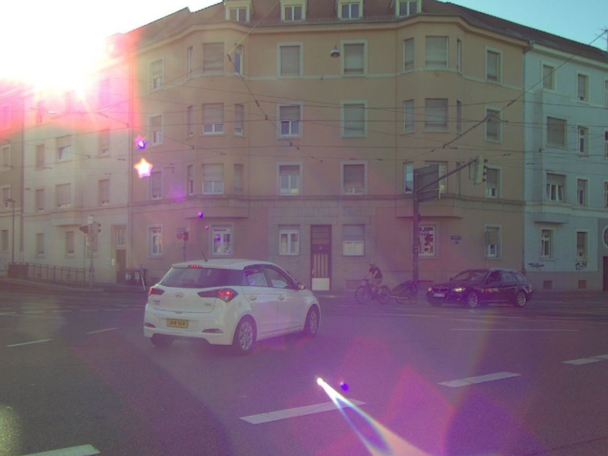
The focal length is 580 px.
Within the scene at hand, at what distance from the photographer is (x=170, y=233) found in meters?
34.7

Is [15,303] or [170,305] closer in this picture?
[170,305]

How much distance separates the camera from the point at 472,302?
776 inches

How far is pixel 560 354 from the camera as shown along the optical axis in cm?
936

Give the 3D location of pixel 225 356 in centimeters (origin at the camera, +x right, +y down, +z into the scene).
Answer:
(-112, 175, 805)

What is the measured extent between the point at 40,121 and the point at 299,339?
40.3m

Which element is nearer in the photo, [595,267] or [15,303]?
[15,303]

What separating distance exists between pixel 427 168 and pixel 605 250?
65.2 ft

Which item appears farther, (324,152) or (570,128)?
(570,128)

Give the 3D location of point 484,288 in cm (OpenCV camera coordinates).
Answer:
(632, 208, 2123)

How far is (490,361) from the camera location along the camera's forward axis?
833cm

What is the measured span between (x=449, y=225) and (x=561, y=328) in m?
21.8

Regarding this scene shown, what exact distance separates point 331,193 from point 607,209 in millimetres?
21457

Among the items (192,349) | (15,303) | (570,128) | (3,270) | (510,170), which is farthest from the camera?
(570,128)

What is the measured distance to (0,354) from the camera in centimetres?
739

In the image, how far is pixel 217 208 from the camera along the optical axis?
109 ft

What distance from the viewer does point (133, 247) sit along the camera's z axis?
36579 mm

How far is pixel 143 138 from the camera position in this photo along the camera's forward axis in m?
36.4

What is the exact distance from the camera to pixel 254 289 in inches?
363

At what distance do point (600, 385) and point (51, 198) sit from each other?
4063cm

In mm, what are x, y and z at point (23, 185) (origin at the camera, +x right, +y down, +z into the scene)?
(-22486, -3324, 44419)

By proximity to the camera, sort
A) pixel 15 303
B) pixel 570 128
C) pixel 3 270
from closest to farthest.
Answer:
pixel 15 303, pixel 3 270, pixel 570 128

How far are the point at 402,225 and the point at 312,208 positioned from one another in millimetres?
5193
